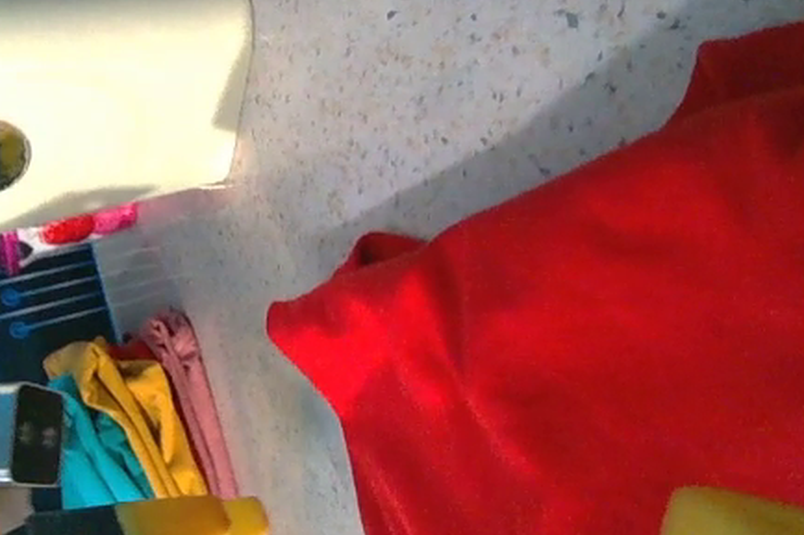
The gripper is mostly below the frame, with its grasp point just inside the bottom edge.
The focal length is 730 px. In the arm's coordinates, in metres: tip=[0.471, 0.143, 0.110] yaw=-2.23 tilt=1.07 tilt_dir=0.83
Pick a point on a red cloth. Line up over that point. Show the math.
Red cloth: at (677, 315)
Spot straight below the gripper: (718, 367)
Error right in the image ≈ -0.009 m
Error up in the image ≈ 0.007 m
Image right, in the arm's axes = (cos(yaw), sin(yaw)) = (cos(-2.23), sin(-2.23)) = (-0.612, -0.790)
Image up, in the arm's axes = (-sin(yaw), cos(yaw)) = (0.790, -0.612)
Move = error right × image right + error up × image up = -0.009 × (-0.612, -0.790) + 0.007 × (0.790, -0.612) = (0.011, 0.003) m
Goal = tip + move = (0.471, 0.143) + (0.011, 0.003) = (0.482, 0.146) m
Distance to move = √(0.011² + 0.003²) = 0.011 m
Already lined up (within 0.02 m)? 0.011 < 0.02, so yes
